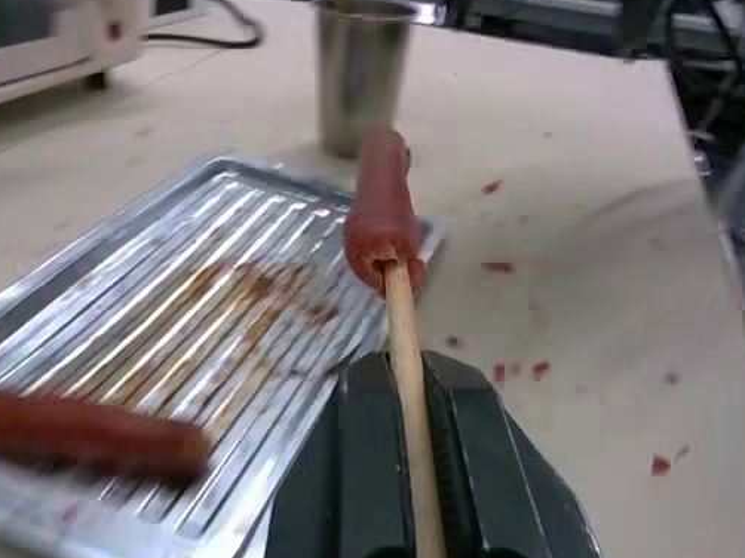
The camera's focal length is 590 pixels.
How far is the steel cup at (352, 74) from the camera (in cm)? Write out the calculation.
True span ~ 5.1 cm
Edges: (318, 74), (401, 74)
Span in pixels = 401 - 318 = 83 px
Depth = focal length * true span / span in pixels = 590 * 5.1 / 83 = 36.3 cm
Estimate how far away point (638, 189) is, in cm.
37.9
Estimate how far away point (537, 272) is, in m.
0.287
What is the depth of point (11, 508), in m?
0.160
